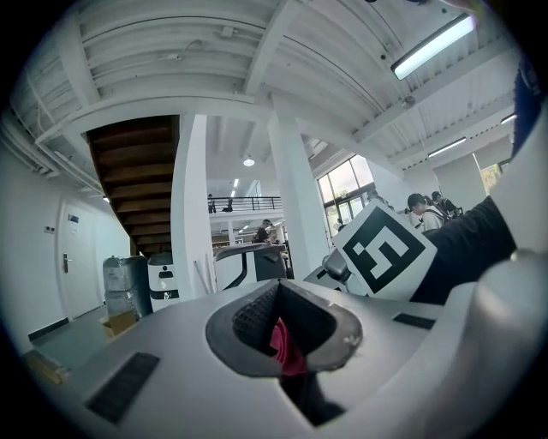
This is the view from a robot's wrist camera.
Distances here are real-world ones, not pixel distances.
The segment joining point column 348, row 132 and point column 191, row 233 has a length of 2.6 metres.
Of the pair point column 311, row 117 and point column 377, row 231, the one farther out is point column 311, row 117.
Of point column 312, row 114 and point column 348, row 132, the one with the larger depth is point column 348, row 132.
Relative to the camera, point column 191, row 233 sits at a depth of 1.0 metres.
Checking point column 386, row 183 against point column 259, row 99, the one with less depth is point column 259, row 99.
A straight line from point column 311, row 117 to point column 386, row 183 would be 4.7 metres long.
